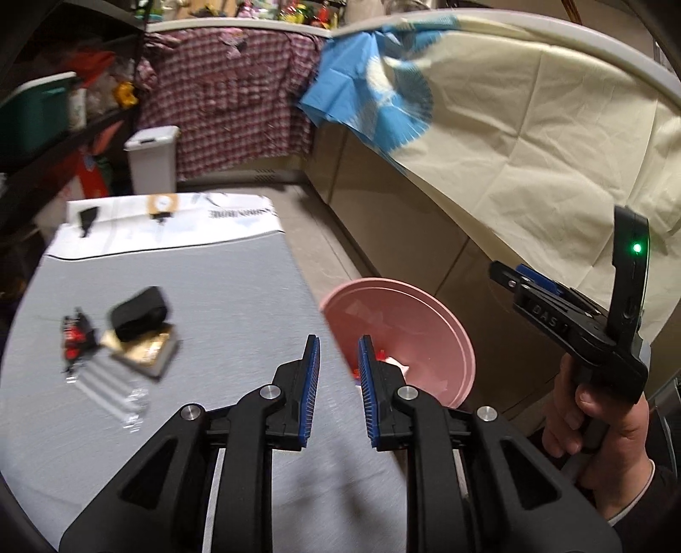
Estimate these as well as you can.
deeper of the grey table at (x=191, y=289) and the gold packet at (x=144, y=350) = grey table
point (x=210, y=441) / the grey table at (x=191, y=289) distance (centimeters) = 26.8
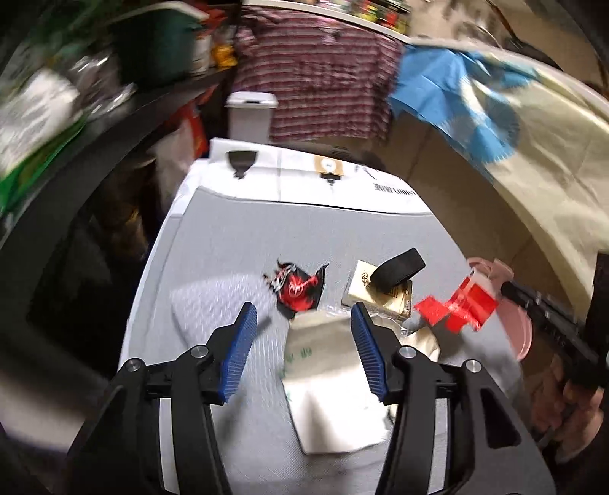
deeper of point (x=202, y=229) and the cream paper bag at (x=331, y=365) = point (x=202, y=229)
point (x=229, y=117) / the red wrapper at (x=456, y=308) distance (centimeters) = 93.6
